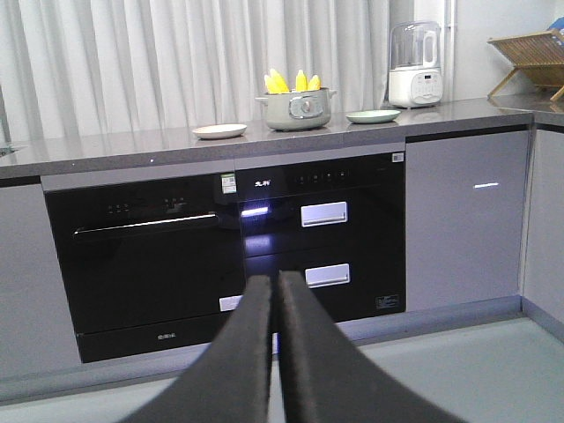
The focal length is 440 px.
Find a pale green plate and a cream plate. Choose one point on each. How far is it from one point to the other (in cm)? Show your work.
Pale green plate: pixel (373, 116), depth ≈ 152.9 cm
Cream plate: pixel (219, 130), depth ≈ 161.1 cm
Difference across the image ≈ 54.7 cm
Depth difference = 161.1 − 152.9 = 8.2 cm
Straight-line distance = √(difference across the image² + depth difference²) = √(54.7² + 8.2²) = 55.3 cm
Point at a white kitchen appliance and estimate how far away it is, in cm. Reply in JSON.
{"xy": [415, 65], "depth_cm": 190.9}
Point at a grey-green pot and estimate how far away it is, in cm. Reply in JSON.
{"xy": [298, 109], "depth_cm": 147.6}
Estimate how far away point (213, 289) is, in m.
1.514
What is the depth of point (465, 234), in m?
1.610
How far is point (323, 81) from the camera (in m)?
2.028
